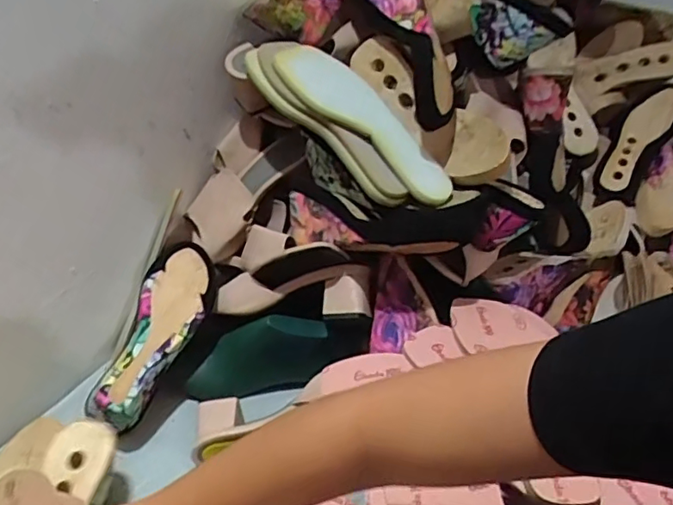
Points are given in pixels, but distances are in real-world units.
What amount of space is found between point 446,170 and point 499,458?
393 mm

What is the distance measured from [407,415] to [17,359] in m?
0.48

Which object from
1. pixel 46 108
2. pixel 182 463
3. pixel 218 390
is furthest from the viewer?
pixel 218 390

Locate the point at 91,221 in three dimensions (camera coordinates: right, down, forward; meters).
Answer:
(-0.273, -0.034, 0.644)

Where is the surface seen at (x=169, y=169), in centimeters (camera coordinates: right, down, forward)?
(-20.3, -10.2, 70.5)

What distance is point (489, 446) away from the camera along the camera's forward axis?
11.60 inches

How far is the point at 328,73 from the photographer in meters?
0.65

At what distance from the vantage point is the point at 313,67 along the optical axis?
653mm

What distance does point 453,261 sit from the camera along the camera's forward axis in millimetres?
634

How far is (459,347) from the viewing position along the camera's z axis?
0.58 meters

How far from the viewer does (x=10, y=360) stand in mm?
614

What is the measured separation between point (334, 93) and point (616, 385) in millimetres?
454

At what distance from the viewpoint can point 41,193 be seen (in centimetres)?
58.6

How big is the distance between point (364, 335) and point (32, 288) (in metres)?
0.37

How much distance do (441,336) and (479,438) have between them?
296mm

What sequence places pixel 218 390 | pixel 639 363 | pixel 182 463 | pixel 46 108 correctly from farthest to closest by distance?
pixel 218 390 → pixel 182 463 → pixel 46 108 → pixel 639 363

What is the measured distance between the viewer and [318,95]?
63.2 cm

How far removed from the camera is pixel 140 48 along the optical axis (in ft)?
2.01

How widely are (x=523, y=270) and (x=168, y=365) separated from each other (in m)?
0.44

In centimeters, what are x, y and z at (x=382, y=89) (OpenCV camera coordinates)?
(5.4, -19.2, 67.9)

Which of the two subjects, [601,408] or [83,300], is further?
[83,300]

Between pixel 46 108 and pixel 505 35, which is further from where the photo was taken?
pixel 505 35
